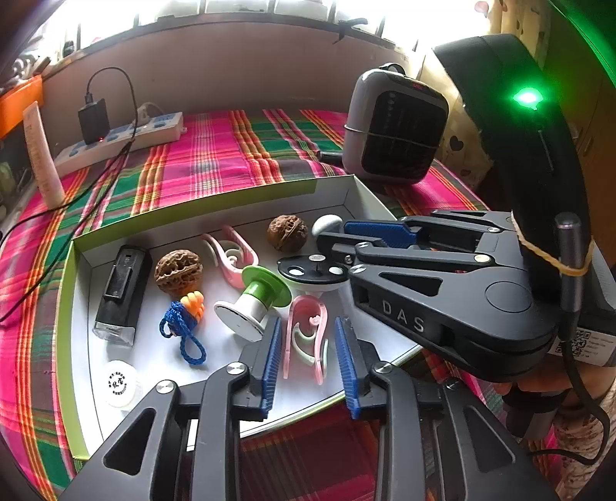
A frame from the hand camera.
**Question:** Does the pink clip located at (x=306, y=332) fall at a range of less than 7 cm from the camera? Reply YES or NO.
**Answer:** NO

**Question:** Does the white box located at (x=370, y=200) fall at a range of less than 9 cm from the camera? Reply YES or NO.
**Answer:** NO

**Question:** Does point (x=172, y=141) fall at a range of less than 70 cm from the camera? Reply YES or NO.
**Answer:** YES

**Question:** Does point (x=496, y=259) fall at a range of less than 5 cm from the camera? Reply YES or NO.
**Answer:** NO

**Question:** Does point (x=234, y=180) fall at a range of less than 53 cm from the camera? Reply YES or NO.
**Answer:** YES

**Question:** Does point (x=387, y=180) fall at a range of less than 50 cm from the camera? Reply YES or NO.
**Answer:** YES

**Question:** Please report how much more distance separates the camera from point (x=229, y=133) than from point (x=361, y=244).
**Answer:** Close to 17 cm.

